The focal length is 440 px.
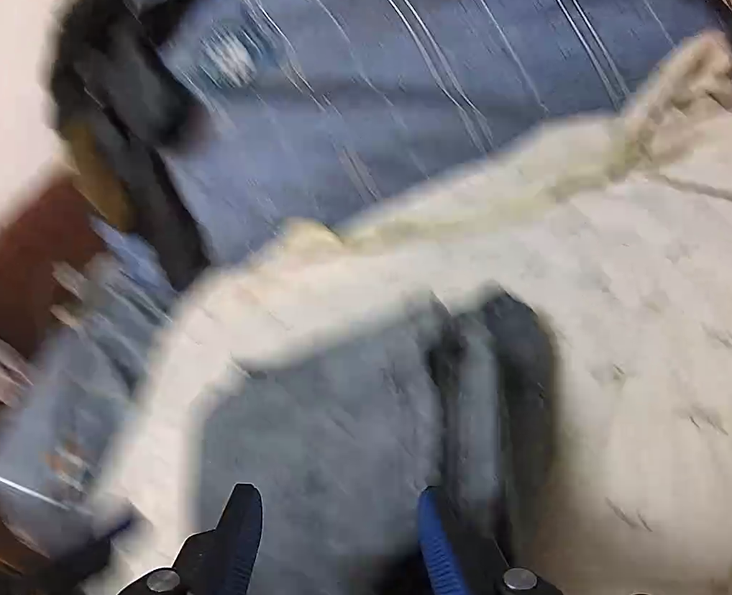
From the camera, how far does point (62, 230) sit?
39.32 inches

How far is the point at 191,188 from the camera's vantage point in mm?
650

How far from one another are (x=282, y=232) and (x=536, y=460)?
475 millimetres

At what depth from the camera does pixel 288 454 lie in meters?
0.230

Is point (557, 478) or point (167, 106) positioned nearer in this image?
point (557, 478)

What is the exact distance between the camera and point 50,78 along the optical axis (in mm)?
665

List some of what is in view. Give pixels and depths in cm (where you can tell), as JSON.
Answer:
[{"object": "cream blanket", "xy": [720, 355]}, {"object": "folded pants", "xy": [346, 455], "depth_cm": 20.9}]

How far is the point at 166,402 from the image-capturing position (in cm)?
49.3

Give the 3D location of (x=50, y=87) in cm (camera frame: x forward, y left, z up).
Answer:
(67.1, 62.4, 47.6)

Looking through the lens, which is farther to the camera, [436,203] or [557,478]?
[436,203]

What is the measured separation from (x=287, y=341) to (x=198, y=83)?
0.425 metres

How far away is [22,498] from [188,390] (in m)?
0.410

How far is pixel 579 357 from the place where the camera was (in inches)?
8.20

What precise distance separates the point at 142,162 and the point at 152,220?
103 mm

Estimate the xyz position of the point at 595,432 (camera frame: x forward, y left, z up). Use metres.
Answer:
(0.173, -0.105, -0.056)

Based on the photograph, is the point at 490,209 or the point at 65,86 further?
the point at 65,86

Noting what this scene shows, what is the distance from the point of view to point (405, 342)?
222mm

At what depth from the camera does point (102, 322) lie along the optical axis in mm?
721
